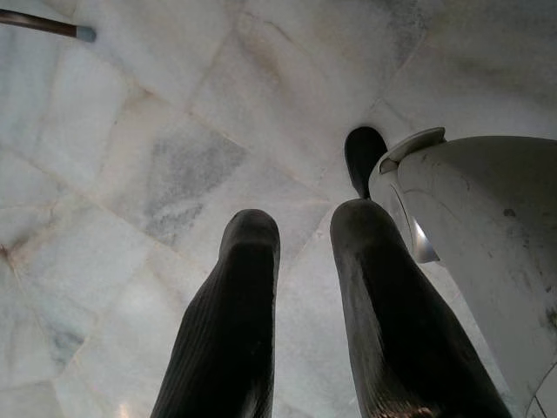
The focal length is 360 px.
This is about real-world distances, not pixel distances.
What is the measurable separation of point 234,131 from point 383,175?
38.3cm

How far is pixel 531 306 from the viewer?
107 millimetres

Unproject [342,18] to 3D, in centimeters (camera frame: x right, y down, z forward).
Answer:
(9.7, -31.5, 58.0)

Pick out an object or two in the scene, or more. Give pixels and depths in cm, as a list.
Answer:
- pale tiled floor (157, 131): 66.2 cm

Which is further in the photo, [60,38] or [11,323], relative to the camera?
[11,323]

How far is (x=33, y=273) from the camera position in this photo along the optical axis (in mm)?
765

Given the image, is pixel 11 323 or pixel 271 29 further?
pixel 11 323

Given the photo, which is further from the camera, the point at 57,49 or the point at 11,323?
the point at 11,323

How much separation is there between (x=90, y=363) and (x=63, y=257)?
250mm

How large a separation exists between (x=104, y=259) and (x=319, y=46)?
59.2 cm

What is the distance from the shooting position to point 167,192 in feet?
2.23

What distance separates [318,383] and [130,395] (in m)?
0.43

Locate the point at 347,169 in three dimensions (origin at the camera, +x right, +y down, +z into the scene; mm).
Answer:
(112, -69, 620)

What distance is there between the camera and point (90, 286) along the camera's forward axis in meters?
0.75

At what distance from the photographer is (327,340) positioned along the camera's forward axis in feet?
2.21

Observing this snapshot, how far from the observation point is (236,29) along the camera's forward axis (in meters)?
0.61

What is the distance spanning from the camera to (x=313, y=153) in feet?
2.05

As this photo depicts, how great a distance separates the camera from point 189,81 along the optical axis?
636mm
